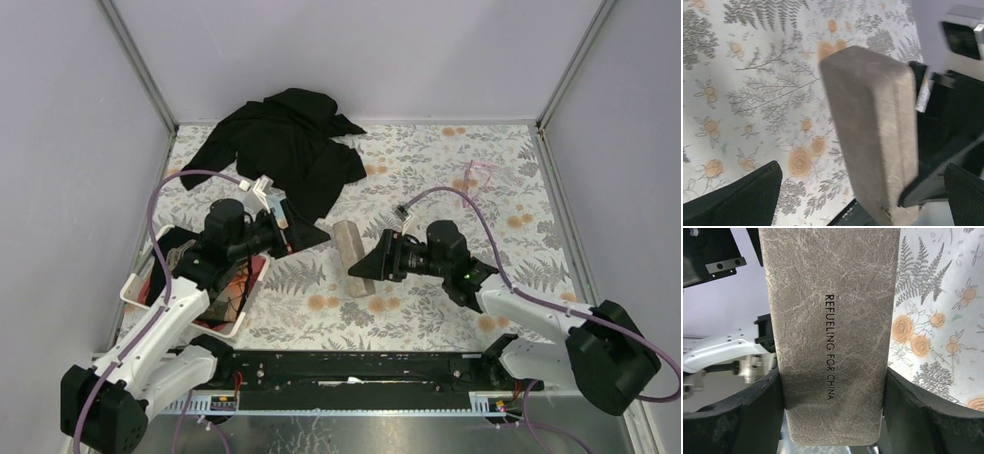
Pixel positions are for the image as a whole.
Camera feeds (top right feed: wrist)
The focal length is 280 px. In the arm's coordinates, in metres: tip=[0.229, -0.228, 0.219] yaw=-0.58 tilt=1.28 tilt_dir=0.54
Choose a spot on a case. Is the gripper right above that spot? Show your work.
Case: pixel (870, 134)
Spot straight below the gripper: (684, 170)
Offset right in the picture ~ 0.030 m
Offset up in the picture ~ 0.022 m
Picture right, in the arm's axes = (cos(yaw), sin(yaw)) = (cos(-0.58), sin(-0.58)) = (0.836, -0.548)
Picture up, in the arm's axes = (-sin(yaw), cos(yaw)) = (0.548, 0.836)
Move = offset right * picture right + offset up * picture up = 0.030 * (0.836, -0.548) + 0.022 * (0.548, 0.836) = (0.037, 0.002) m
New position = tip + move = (0.229, -0.228) + (0.037, 0.002) = (0.266, -0.226) m
Distance to move = sqrt(0.037**2 + 0.002**2) = 0.037 m
Lined up (within 0.02 m)? 0.037 >= 0.02, so no
